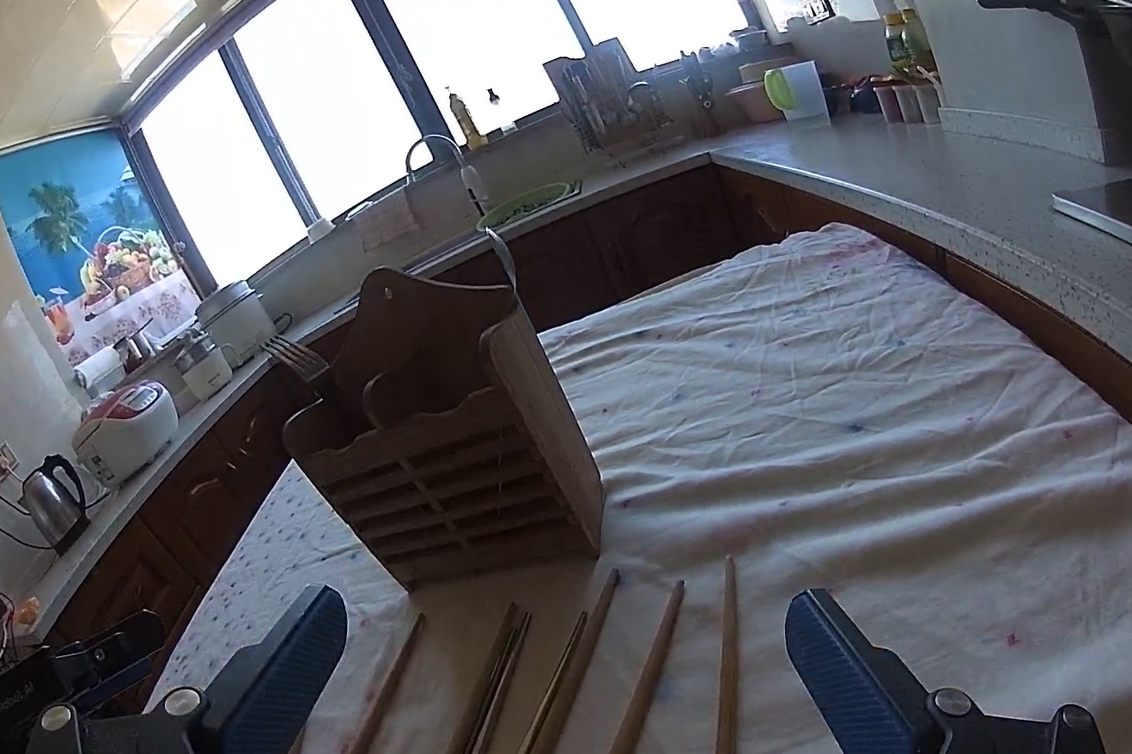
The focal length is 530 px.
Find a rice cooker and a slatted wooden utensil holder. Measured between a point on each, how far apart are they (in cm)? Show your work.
Rice cooker: at (133, 422), depth ≈ 100.0 cm
Slatted wooden utensil holder: at (444, 441), depth ≈ 25.9 cm
Difference across the image ≈ 101.3 cm
Depth difference = 100.0 − 25.9 = 74.1 cm
Straight-line distance = √(difference across the image² + depth difference²) = √(101.3² + 74.1²) = 125.5 cm
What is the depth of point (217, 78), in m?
1.541
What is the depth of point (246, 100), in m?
1.614
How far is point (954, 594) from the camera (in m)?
0.171
